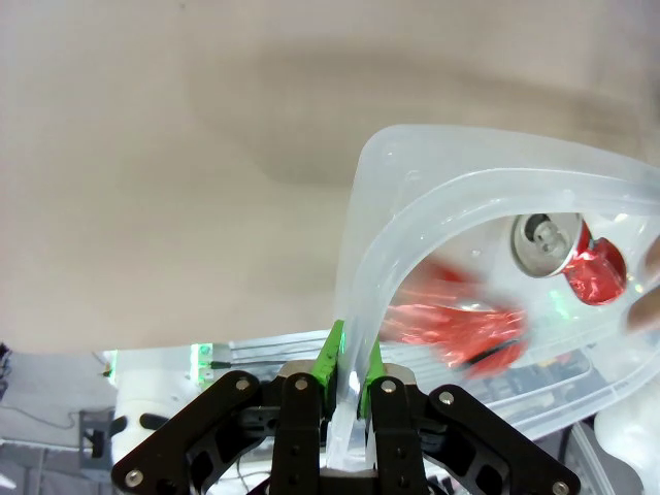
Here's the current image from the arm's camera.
Under 23 cm from the camera, pixel column 393, row 418?
yep
For pixel column 335, row 216 and pixel column 343, row 25, whose distance to the camera is larger?
pixel column 335, row 216
Need the farther of pixel column 339, row 222 and pixel column 158, row 90 from the camera.
pixel column 339, row 222
If I'm looking through this camera, how far away is pixel column 165, row 169?
26.7 cm
need distance pixel column 158, row 90 to pixel column 165, row 169
6.4 cm
Please report the distance between the lens and pixel column 514, row 80.
26.9 cm
What's the spatial distance between pixel column 339, row 222 and pixel column 514, row 80?
20.0 cm
